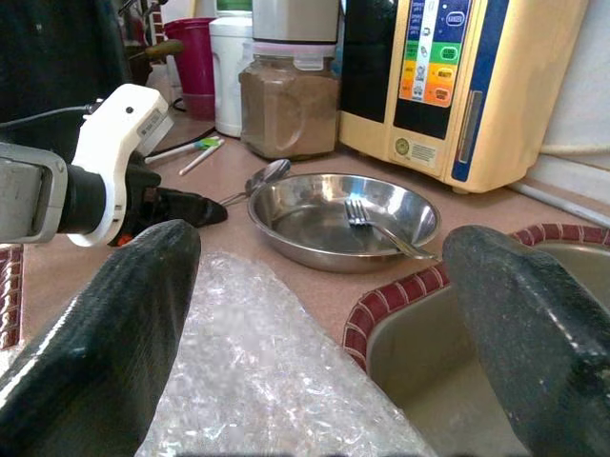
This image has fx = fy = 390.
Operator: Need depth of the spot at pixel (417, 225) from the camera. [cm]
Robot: Around 33.2 cm
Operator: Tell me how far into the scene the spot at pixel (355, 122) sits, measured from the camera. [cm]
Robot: Around 49.2 cm
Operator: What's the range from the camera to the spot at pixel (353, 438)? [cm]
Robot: Around 13.2 cm
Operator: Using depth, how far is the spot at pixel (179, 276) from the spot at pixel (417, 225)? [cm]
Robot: Around 28.0 cm
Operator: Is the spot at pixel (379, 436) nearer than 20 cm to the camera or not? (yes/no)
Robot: Yes
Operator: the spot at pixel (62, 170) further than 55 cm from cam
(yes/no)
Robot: No
